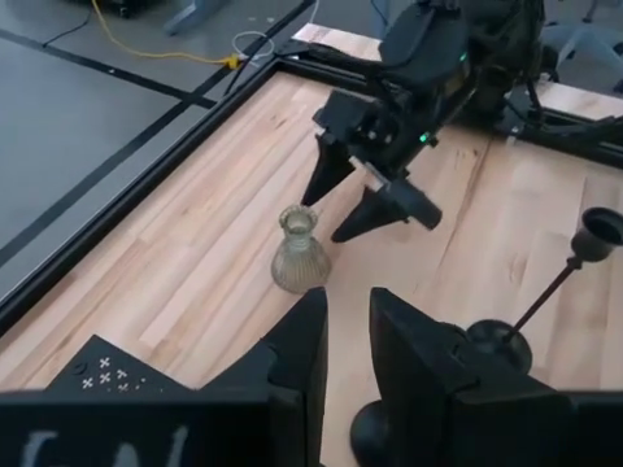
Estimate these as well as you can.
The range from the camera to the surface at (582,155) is 61.4 centimeters.
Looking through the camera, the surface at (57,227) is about 166.4 centimeters away.
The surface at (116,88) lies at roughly 229.3 centimeters from the camera.
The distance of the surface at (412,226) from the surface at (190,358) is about 30.8 centimeters.
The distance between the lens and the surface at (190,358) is 43.1 centimeters.
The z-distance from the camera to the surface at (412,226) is 53.7 centimeters.
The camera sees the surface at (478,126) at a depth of 65.3 centimeters.
